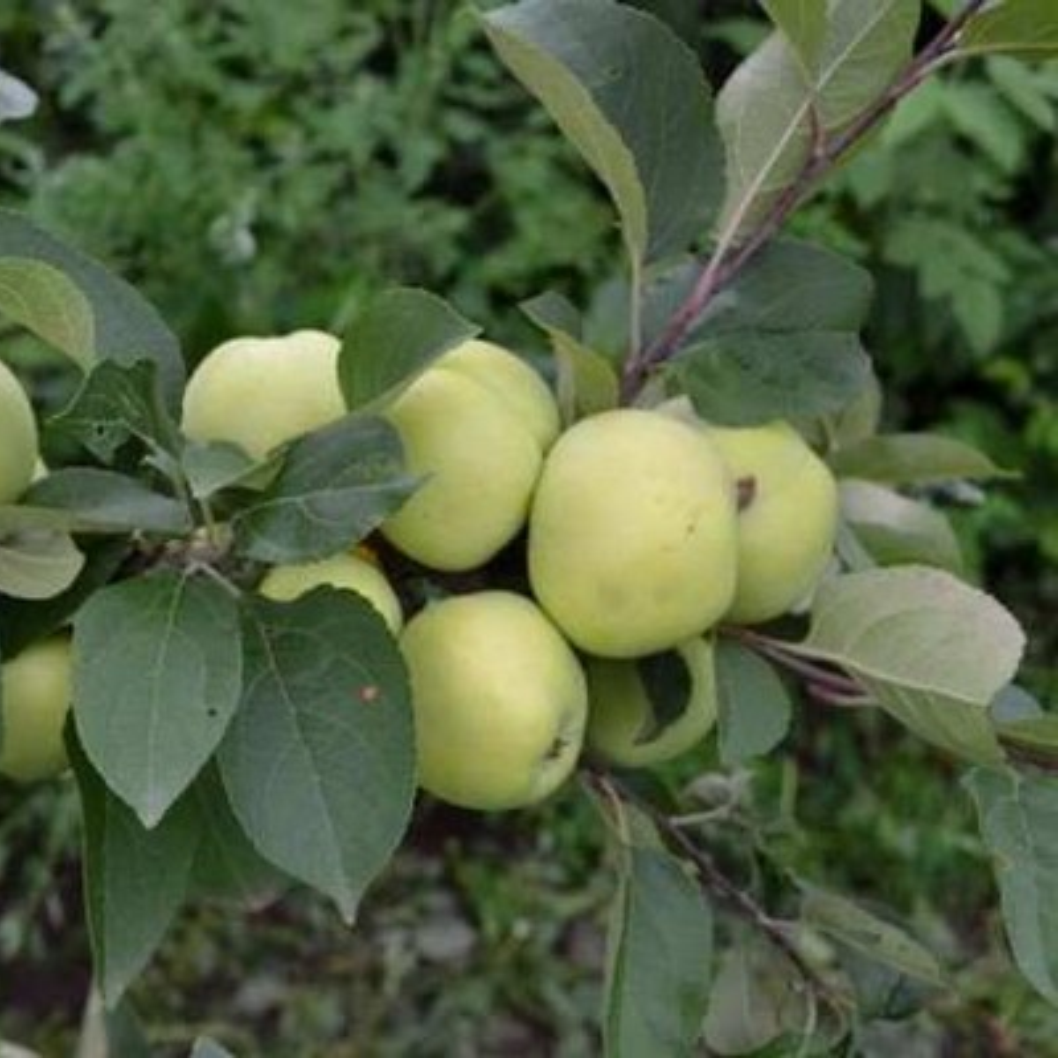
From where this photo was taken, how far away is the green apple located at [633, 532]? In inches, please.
roughly 34.5 inches
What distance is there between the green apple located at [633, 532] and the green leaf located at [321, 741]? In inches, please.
roughly 4.0 inches
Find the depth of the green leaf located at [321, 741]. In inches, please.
roughly 33.9 inches
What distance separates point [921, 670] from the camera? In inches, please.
roughly 36.1 inches
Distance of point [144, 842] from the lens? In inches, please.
roughly 35.2 inches
